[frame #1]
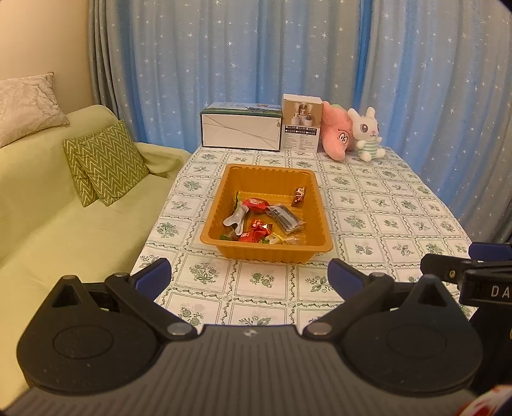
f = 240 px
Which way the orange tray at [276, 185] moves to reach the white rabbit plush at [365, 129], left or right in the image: right.
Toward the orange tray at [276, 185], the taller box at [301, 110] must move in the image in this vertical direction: down.
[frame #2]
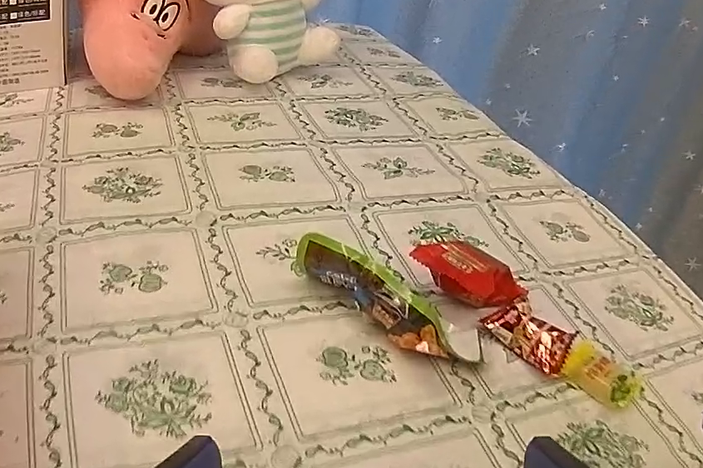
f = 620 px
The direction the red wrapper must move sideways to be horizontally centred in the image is left.
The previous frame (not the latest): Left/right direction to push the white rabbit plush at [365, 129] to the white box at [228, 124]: left.
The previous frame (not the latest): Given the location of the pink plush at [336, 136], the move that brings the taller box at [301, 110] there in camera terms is 0.13 metres right, 0.07 metres down and 0.03 metres forward.
